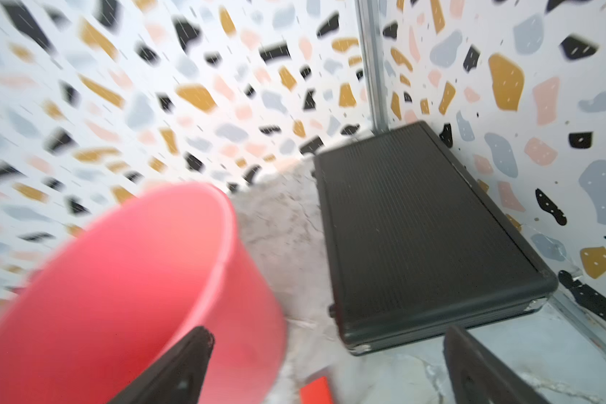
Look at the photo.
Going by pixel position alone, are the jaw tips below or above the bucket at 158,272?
below
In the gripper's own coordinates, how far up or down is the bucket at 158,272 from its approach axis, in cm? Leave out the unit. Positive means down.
12.4
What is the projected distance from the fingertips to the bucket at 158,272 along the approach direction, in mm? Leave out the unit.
170
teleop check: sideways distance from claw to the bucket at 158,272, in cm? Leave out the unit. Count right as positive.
-21.4
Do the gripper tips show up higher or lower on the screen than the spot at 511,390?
higher
